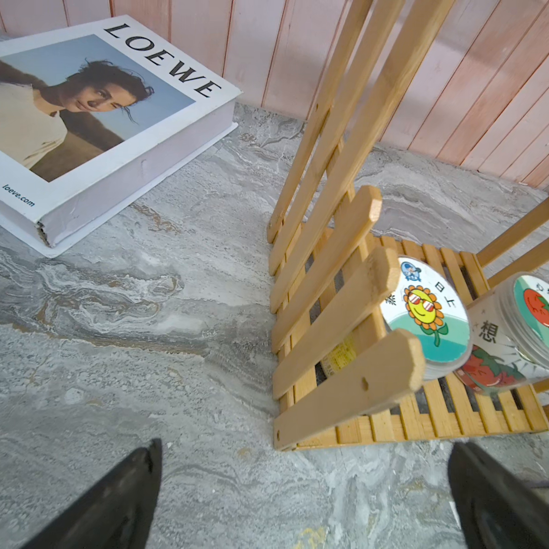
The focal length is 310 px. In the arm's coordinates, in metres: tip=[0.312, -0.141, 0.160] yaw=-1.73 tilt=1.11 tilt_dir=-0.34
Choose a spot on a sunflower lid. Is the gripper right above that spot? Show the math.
Sunflower lid: at (423, 307)
Where the gripper would land: (230, 486)
Offset right in the picture ≈ 0.100 m
Offset up in the picture ≈ 0.091 m
Picture right, in the arm's axes = (cos(yaw), sin(yaw)) = (cos(-1.73), sin(-1.73)) = (-0.159, -0.987)
Picture up, in the arm's axes = (-sin(yaw), cos(yaw)) = (0.987, -0.159)
Move = offset right · picture right + offset up · picture up = 0.100 · (-0.159, -0.987) + 0.091 · (0.987, -0.159) = (0.074, -0.113) m
Goal = tip + move = (0.312, -0.141) + (0.074, -0.113) = (0.386, -0.254) m
Length of the move = √(0.074² + (-0.113)²) = 0.135 m
Lined up (within 0.02 m)? 0.135 ≥ 0.02, so no
